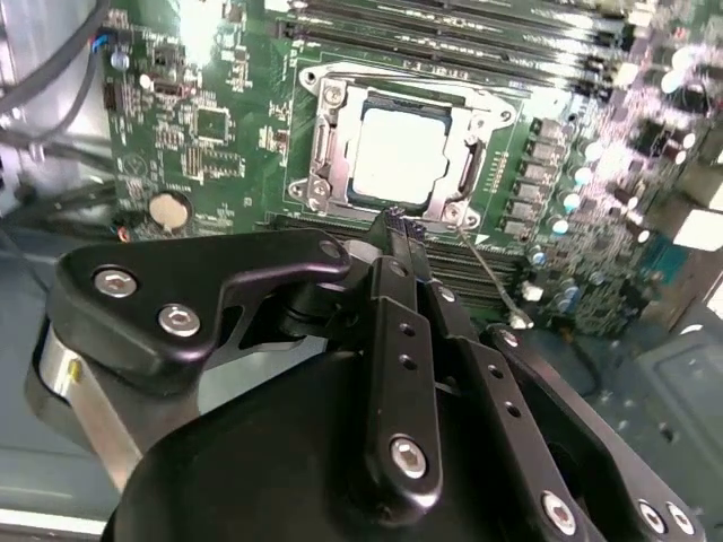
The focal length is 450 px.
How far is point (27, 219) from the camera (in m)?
0.256
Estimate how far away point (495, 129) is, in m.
0.216
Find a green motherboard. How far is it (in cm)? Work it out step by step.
Location: (568, 117)
Edge pixels: (116, 167), (687, 167)
Apparent size = 687 - 116 = 571 px
Physical size ≈ 29.1 cm
Depth = focal length · physical size / apparent size = 450 · 29.1 / 571 = 22.9 cm
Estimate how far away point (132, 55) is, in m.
0.204
